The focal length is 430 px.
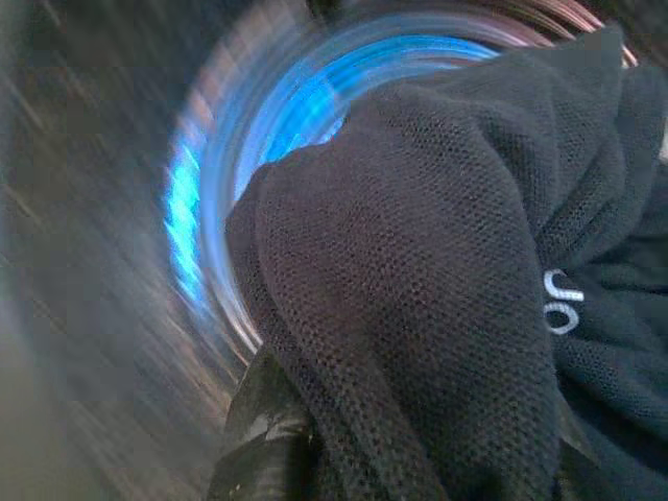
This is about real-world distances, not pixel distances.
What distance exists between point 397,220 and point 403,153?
0.014m

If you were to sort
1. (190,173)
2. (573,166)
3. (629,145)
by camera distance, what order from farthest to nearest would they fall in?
1. (190,173)
2. (629,145)
3. (573,166)

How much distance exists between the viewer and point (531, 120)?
0.253ft

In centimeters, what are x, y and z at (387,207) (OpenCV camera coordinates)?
(0.7, -0.6, 6.2)

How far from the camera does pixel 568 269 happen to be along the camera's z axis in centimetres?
9.6

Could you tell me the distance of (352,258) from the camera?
2.40 inches

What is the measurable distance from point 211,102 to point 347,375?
46.6 cm

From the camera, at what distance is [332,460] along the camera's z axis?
2.25 inches

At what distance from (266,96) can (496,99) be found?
463 mm

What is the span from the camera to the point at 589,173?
0.090 meters

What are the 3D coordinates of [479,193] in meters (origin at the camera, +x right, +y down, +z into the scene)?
(0.021, -0.008, 0.063)

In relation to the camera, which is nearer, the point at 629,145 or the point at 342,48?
the point at 629,145

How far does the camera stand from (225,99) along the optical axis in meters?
0.477

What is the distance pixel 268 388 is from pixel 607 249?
0.084 m

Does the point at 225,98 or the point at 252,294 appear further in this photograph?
the point at 225,98

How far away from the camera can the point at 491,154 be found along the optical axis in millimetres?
65

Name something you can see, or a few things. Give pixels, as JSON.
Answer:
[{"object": "black mesh garment", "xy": [418, 314]}]

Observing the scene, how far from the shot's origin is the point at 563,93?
9.1 cm
